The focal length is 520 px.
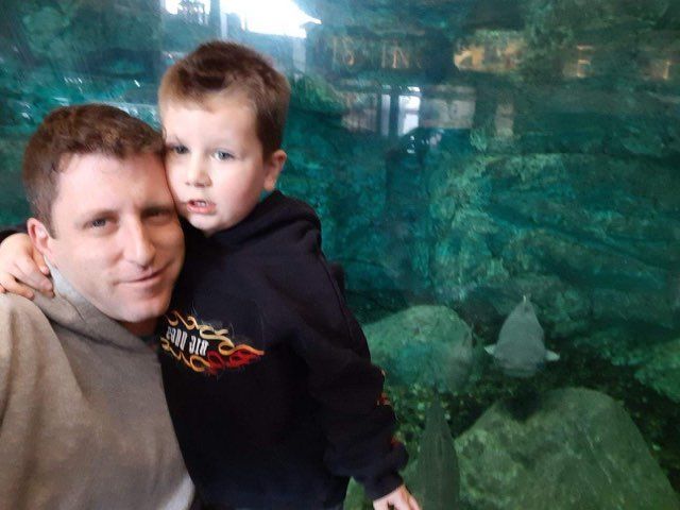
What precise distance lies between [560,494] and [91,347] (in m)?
3.05

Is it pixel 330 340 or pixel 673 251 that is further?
pixel 673 251

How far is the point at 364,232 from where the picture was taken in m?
4.23

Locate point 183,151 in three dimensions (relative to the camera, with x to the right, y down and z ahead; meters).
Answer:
(-0.33, -0.22, 1.11)

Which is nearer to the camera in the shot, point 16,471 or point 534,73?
point 16,471

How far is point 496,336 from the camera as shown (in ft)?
13.3

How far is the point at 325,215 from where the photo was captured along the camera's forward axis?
4.19 m

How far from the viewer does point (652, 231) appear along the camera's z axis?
3961 mm

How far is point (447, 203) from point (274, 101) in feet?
10.4

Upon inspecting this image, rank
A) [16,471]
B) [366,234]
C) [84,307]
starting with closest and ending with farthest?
[16,471], [84,307], [366,234]

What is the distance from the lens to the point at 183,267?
3.94 ft

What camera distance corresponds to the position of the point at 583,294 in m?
4.13

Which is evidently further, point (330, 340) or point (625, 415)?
point (625, 415)

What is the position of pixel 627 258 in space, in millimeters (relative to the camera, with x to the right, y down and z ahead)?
(2252, 29, 4062)

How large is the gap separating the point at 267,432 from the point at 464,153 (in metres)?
3.24

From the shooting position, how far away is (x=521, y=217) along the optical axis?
13.6 ft

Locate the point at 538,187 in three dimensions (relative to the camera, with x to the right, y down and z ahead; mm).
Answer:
(1544, -526, 4039)

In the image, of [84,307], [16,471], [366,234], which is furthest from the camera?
[366,234]

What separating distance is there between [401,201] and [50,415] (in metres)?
3.40

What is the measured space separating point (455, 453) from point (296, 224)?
2.32 m

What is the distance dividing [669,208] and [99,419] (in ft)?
13.7

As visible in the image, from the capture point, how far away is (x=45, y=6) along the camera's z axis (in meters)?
3.70

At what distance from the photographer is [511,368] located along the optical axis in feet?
12.8
